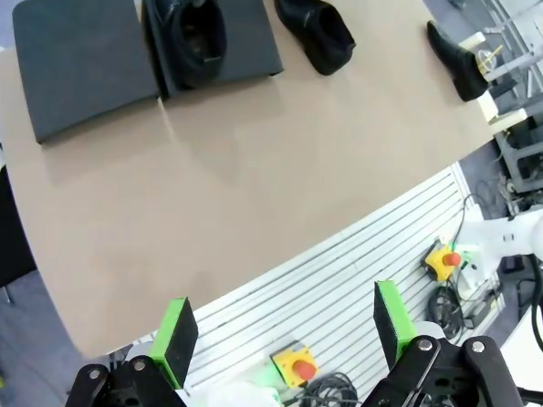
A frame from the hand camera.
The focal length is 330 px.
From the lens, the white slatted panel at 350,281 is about 77 cm away.
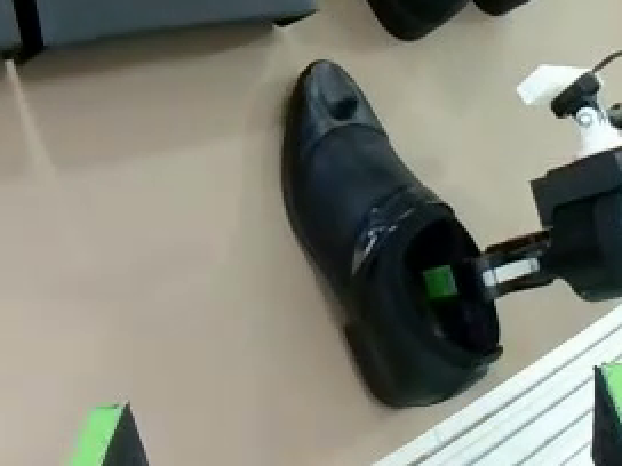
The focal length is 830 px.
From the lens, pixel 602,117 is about 49 cm away.
